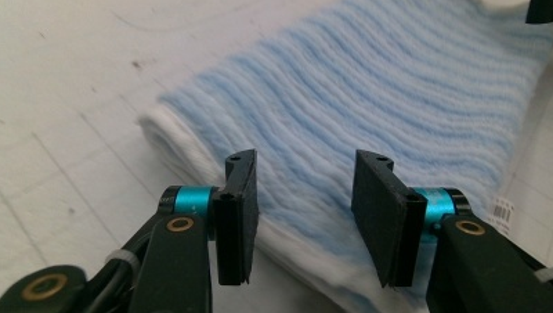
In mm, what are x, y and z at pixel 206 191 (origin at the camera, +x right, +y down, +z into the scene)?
(-19, 10, 83)

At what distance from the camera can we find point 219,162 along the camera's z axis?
0.322ft

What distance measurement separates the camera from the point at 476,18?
22.6 cm

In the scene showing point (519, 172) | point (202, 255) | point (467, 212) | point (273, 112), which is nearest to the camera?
point (202, 255)

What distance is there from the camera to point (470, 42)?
207mm

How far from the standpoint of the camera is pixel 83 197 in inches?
4.52

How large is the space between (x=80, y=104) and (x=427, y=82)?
0.616 feet

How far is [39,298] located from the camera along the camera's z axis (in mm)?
50

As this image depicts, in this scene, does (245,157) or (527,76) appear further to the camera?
(527,76)

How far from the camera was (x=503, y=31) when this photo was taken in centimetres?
20.9

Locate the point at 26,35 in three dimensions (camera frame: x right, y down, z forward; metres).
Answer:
(-0.140, -0.068, 0.168)

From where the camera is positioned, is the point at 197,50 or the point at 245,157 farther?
the point at 197,50

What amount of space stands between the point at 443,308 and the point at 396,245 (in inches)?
0.67

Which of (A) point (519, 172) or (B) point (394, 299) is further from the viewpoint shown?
(A) point (519, 172)

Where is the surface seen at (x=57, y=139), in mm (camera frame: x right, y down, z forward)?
(-95, -7, 129)

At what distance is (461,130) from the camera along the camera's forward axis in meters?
0.157

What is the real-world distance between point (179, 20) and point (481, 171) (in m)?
0.195

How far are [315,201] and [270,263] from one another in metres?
0.026

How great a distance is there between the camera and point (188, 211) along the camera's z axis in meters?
0.079

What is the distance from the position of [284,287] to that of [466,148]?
11.0 centimetres

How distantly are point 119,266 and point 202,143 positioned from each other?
4.6 centimetres

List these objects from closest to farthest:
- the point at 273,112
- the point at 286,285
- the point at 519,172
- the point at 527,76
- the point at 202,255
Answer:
1. the point at 202,255
2. the point at 286,285
3. the point at 273,112
4. the point at 519,172
5. the point at 527,76

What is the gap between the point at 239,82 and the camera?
12.6 cm
